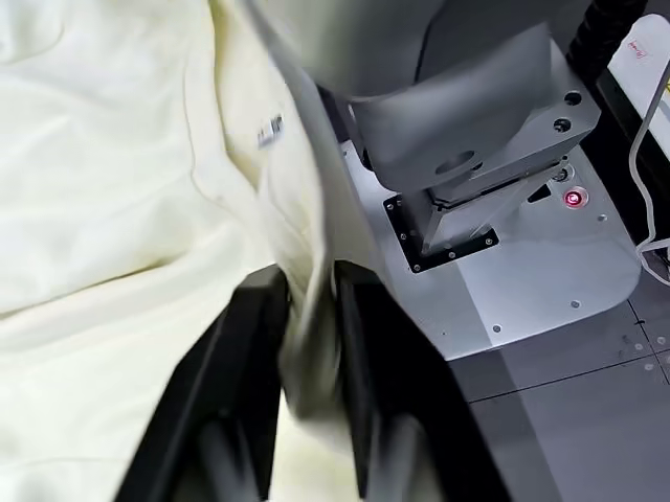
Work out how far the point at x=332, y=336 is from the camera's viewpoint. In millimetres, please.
80mm.
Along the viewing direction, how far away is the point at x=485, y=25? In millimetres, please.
88mm.
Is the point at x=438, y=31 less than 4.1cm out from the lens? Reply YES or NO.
NO.
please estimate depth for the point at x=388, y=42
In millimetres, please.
81mm.
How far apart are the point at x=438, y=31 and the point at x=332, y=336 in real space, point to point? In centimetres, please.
8.4cm.
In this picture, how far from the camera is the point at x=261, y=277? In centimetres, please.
7.7cm.
